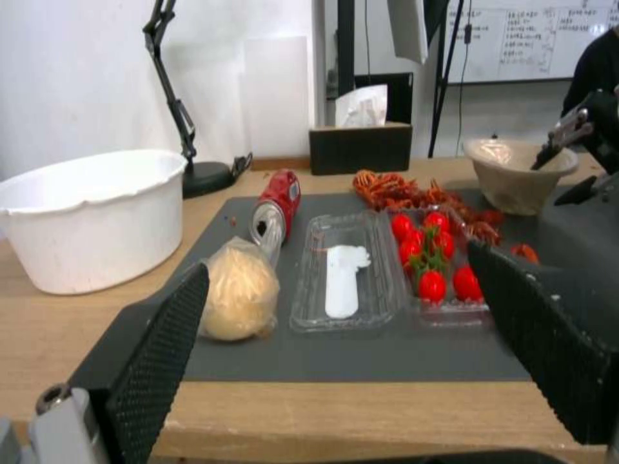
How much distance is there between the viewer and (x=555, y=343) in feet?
0.265

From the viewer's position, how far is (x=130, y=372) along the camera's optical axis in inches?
2.99

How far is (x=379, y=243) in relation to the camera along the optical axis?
39.3 cm

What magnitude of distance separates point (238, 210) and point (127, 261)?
0.222 metres

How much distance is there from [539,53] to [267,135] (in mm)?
2735

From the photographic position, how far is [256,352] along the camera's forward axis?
288 millimetres

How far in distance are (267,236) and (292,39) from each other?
45.0cm

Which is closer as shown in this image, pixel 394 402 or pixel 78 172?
pixel 394 402

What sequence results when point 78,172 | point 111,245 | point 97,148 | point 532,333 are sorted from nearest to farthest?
point 532,333
point 111,245
point 78,172
point 97,148

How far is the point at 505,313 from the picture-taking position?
0.331 feet

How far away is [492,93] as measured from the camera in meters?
2.770

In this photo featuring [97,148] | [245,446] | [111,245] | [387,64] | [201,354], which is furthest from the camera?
[387,64]

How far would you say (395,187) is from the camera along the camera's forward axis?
53.7cm

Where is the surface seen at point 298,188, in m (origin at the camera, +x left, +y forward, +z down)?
(0.018, 0.544, -0.064)

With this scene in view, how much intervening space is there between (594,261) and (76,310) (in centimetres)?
60.1

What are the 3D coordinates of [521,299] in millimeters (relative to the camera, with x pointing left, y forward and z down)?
(-62, 93, 13)

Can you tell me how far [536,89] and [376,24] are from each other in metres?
1.469

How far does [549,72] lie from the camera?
2549 mm

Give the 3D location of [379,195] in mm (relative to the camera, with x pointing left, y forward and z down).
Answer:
(-119, 538, -54)

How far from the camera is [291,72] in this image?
0.743 metres

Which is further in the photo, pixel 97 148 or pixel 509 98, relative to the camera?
pixel 509 98

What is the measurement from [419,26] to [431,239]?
1.053 meters

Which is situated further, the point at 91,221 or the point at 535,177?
the point at 535,177
